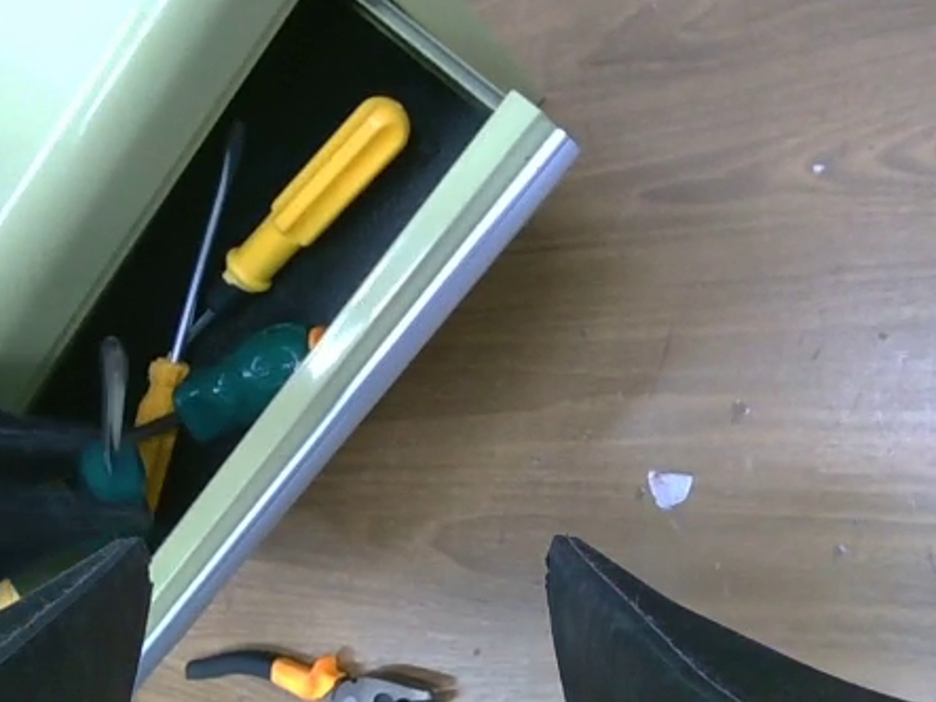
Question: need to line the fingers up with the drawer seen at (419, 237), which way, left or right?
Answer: Hmm, right.

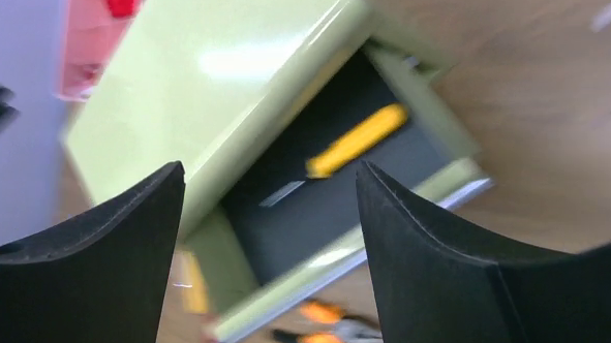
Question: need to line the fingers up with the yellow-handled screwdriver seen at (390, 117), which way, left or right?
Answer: Hmm, right.

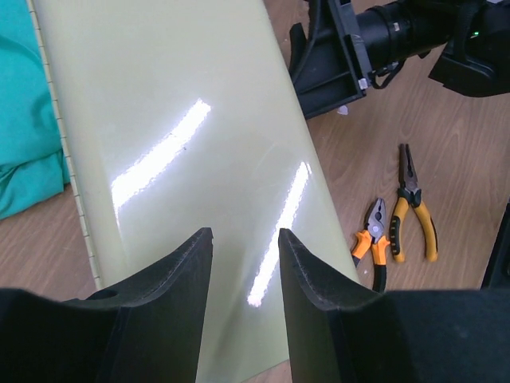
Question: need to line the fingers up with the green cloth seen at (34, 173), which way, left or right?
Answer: Hmm, left.

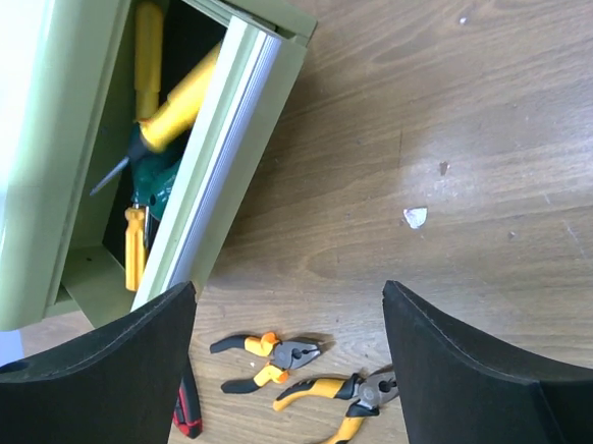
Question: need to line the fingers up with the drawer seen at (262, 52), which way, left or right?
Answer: Hmm, left.

